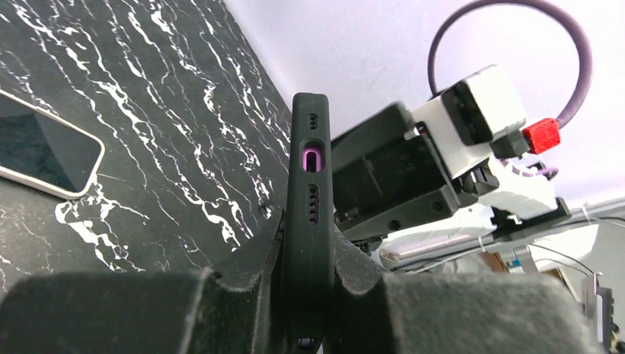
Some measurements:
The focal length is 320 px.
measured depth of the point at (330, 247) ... 8.2 cm
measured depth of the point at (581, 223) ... 64.7 cm
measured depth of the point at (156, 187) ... 39.3 cm
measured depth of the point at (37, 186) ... 28.6 cm
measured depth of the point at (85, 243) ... 30.6 cm
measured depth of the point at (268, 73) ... 74.2 cm
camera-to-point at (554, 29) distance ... 56.2 cm
